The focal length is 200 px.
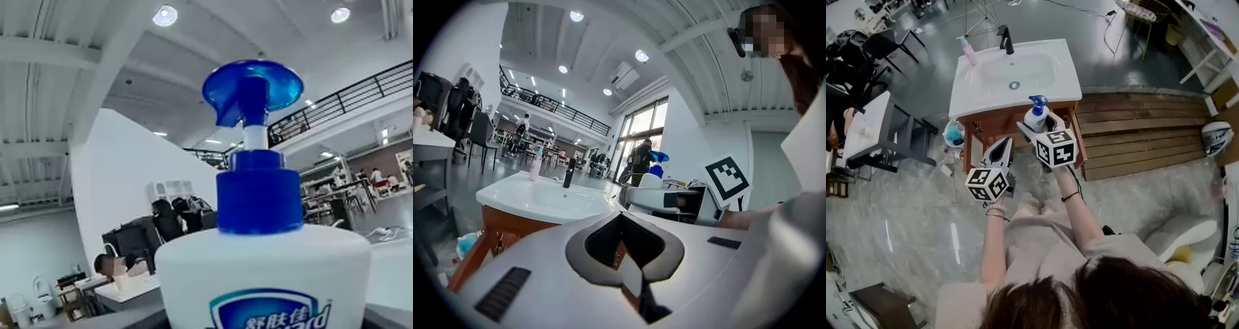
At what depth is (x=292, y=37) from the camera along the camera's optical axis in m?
5.973

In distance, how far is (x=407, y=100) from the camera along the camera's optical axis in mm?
3718

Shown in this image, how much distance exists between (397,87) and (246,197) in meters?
6.974

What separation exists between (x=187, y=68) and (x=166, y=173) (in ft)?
13.626

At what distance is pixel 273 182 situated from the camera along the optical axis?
0.066 meters

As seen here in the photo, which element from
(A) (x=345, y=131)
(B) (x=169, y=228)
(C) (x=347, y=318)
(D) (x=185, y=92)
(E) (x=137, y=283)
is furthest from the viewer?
(D) (x=185, y=92)

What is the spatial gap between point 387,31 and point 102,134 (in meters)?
7.511

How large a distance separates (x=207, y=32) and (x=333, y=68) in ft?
13.235

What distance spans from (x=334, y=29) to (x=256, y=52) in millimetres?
2649

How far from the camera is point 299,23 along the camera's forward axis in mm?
5238

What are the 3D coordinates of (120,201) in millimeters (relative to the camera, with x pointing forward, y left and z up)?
(3611, 1536, -598)

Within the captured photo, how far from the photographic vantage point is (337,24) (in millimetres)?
4945

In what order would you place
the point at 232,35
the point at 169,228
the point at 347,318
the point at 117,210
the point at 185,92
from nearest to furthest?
the point at 347,318 → the point at 169,228 → the point at 117,210 → the point at 232,35 → the point at 185,92

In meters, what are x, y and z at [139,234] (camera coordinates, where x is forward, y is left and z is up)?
(2.603, 0.892, -0.874)

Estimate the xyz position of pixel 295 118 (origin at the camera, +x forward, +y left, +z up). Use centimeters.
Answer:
(667.8, -301.3, 172.3)

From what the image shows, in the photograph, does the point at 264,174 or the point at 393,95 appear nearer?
the point at 264,174

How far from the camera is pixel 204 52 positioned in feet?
21.383

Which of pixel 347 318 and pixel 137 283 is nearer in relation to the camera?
pixel 347 318

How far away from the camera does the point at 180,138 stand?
977.4cm

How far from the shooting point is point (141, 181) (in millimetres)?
4185

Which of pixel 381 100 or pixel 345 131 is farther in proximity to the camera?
pixel 345 131

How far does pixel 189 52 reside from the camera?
6476mm

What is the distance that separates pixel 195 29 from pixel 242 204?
22.618 feet
